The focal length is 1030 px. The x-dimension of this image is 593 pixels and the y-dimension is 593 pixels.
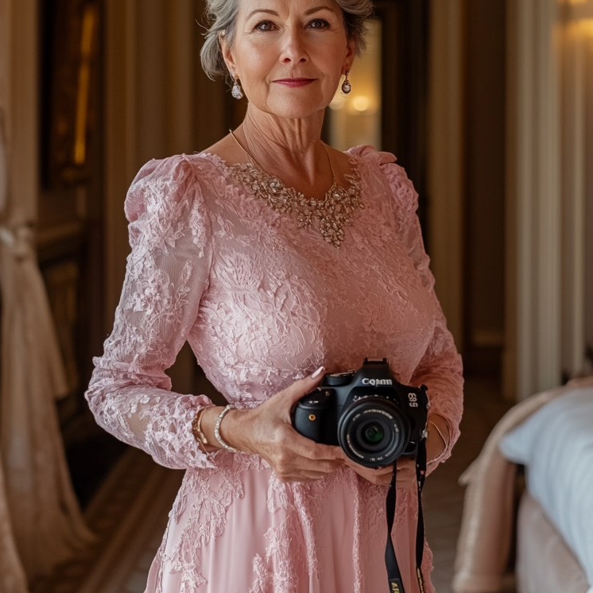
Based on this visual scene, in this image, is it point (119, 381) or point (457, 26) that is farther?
point (457, 26)

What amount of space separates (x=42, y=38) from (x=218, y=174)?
10.7 ft

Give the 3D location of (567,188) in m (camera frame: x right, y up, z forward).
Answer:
(1.17, 0.47, 4.45)

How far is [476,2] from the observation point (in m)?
6.05

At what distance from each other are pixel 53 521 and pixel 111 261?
79.7 inches

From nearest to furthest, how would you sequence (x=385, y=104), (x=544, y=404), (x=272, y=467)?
(x=272, y=467) < (x=544, y=404) < (x=385, y=104)

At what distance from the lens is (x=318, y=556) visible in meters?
1.26

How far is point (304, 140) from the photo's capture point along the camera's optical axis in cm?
135

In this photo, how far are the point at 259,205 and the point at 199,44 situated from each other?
559 cm

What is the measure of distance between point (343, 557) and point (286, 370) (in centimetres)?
25

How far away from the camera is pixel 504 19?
6096mm

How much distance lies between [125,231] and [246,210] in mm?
4063

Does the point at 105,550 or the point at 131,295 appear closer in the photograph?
the point at 131,295

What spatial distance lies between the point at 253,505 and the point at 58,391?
7.70 ft

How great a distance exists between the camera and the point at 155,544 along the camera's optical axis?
3699 millimetres

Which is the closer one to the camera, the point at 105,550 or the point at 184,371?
the point at 105,550

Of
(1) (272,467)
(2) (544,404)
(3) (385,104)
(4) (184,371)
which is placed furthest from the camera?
(3) (385,104)

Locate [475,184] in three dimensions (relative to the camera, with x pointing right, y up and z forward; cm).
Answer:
(110, 69, 633)

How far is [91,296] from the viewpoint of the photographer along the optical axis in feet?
17.3

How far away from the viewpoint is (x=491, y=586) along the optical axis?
3226 millimetres

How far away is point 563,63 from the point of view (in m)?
4.38

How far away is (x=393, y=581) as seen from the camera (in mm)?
1188

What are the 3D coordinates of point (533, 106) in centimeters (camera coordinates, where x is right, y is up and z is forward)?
(107, 86, 462)
